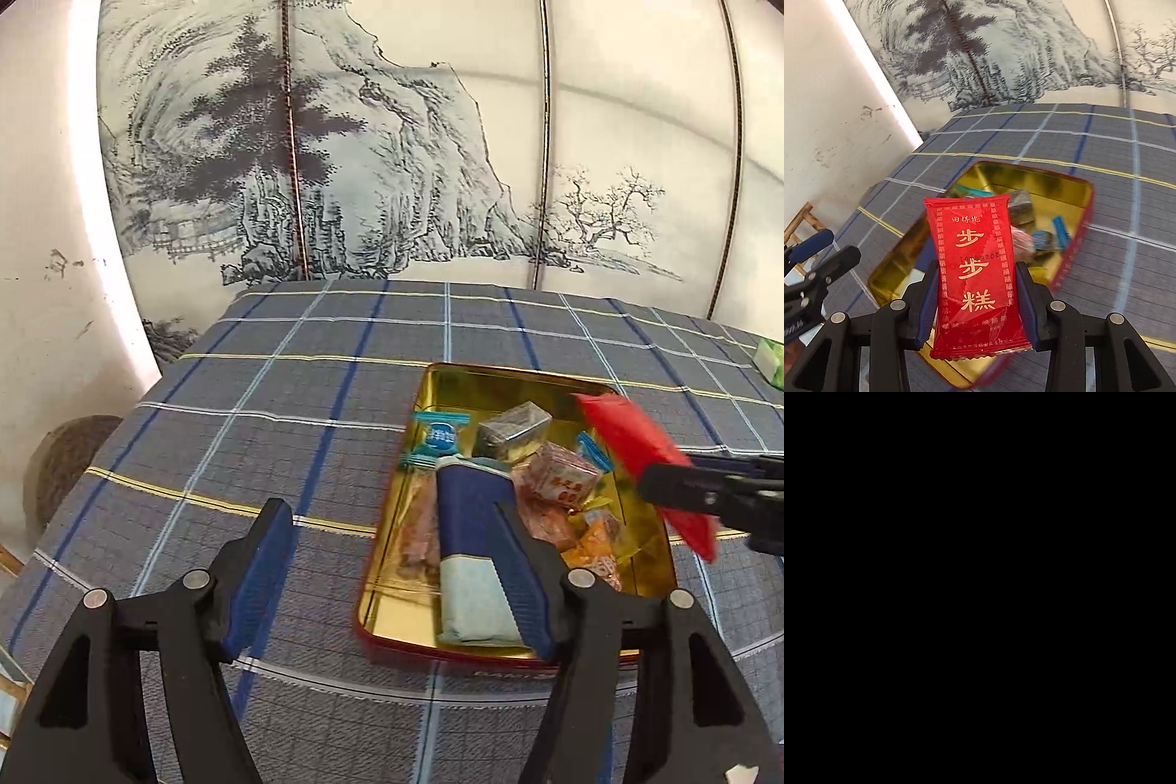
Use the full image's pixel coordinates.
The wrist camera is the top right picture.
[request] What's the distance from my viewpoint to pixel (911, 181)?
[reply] 44.4 cm
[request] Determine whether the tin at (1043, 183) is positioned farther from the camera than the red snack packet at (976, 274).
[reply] yes
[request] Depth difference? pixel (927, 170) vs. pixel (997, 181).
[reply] 13.8 cm
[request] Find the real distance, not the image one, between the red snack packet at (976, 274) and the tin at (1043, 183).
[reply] 18.1 cm
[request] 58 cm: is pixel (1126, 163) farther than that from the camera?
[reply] no
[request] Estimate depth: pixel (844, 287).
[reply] 27.6 cm
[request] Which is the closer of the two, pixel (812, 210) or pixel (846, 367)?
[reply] pixel (846, 367)
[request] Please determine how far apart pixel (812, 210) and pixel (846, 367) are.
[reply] 102.9 cm
